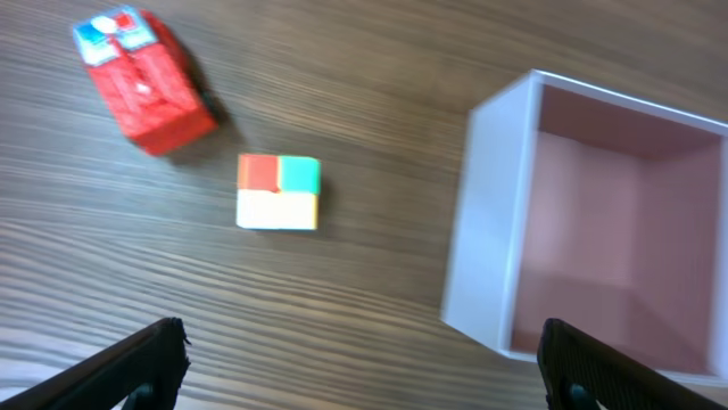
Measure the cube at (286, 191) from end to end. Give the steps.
Actual size ≈ 5.2 cm
Endpoints: (238, 190), (318, 193)
Size in the image = √((318 − 238)² + (193 − 190)²) = 80 px
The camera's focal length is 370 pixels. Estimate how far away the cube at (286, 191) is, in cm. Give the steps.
Distance from the camera = focal length × actual size / size in the image = 370 × 5.2 / 80 = 24.1 cm
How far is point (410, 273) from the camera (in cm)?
31.3
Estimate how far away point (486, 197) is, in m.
0.284
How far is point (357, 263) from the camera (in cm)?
30.5
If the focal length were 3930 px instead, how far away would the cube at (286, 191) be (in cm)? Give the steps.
Distance from the camera = focal length × actual size / size in the image = 3930 × 5.2 / 80 = 255.4 cm
